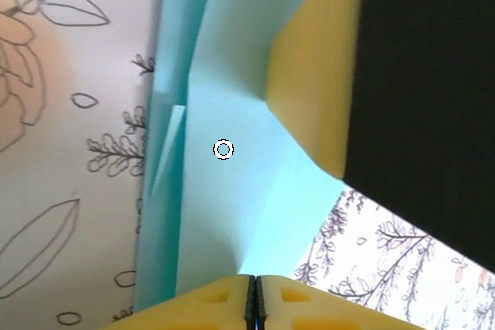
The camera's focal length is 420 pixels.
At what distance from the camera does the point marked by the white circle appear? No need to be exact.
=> It's roughly 10 centimetres from the lens.
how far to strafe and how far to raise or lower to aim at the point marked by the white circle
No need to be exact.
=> Translate 1 centimetre to the left and 3 centimetres up.
